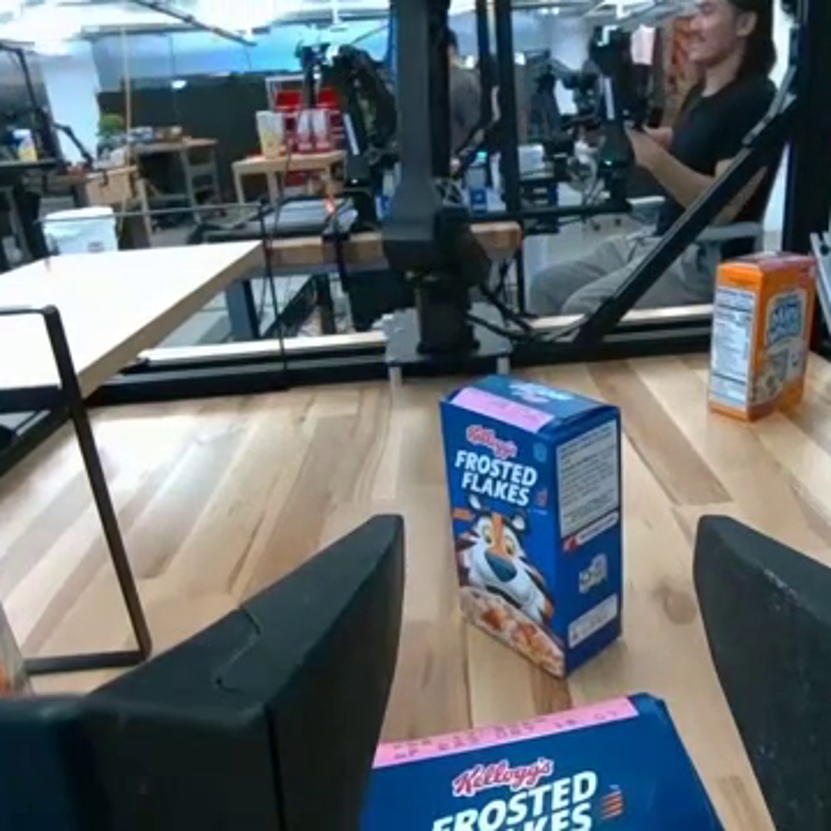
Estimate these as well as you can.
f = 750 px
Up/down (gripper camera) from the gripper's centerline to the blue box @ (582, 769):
down
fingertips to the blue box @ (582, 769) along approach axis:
0.4 inches
